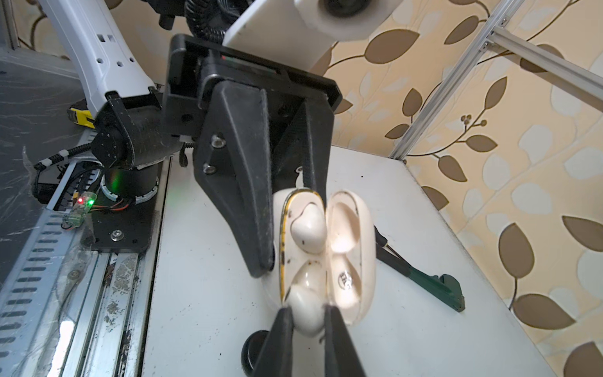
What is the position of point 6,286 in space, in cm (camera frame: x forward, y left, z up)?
(27.6, 29.4, -9.1)

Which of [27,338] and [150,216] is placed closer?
[27,338]

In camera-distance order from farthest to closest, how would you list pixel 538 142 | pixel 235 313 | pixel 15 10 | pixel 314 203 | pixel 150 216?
pixel 538 142
pixel 15 10
pixel 150 216
pixel 235 313
pixel 314 203

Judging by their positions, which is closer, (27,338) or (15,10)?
(27,338)

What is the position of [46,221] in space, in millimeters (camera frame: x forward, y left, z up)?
(326, 307, -36)

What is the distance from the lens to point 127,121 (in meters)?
0.29

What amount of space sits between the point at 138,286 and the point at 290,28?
33.3cm

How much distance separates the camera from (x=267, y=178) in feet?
0.39

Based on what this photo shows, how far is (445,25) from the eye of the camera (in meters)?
0.67

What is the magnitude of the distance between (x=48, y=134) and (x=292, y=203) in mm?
483

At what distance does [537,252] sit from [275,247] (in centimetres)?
72.2

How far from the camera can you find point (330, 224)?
0.12m

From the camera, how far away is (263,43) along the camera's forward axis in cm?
13.0

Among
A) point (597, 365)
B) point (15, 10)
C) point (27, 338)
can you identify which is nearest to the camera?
point (27, 338)

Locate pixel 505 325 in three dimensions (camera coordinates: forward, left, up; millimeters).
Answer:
(553, -424, -265)

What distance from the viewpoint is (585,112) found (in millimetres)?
526

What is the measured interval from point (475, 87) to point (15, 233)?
98.3cm

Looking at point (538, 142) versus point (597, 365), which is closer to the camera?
point (597, 365)

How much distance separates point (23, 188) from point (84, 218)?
84 millimetres

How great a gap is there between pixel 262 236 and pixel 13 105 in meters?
0.54

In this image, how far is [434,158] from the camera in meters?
0.83

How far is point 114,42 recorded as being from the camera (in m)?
0.30

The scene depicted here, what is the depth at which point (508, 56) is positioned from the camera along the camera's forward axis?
2.174ft
